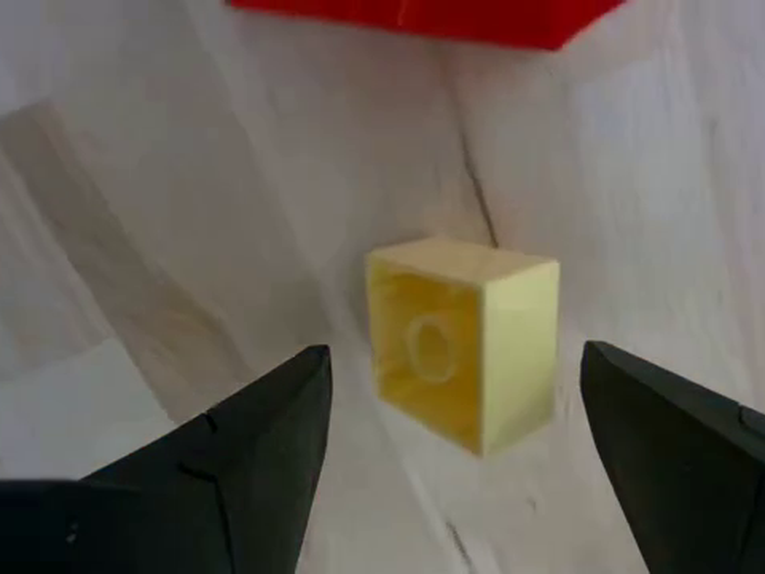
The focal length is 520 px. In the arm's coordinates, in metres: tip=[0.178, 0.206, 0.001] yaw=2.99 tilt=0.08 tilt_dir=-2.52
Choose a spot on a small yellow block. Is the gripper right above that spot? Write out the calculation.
Small yellow block: at (461, 338)
Going straight down, the gripper lands at: (471, 374)
Gap right in the picture ≈ -0.006 m
Gap up in the picture ≈ 0.016 m
Picture right, in the arm's axes = (cos(yaw), sin(yaw)) = (cos(2.99), sin(2.99)) = (-0.989, 0.151)
Picture up, in the arm's axes = (-sin(yaw), cos(yaw)) = (-0.151, -0.989)
Move = gap right × picture right + gap up × picture up = -0.006 × (-0.989, 0.151) + 0.016 × (-0.151, -0.989) = (0.004, -0.017) m
Goal = tip + move = (0.178, 0.206) + (0.004, -0.017) = (0.182, 0.189) m
Length of the move = √(0.004² + (-0.017)²) = 0.017 m
Lined up (within 0.02 m)? 0.017 < 0.02, so yes
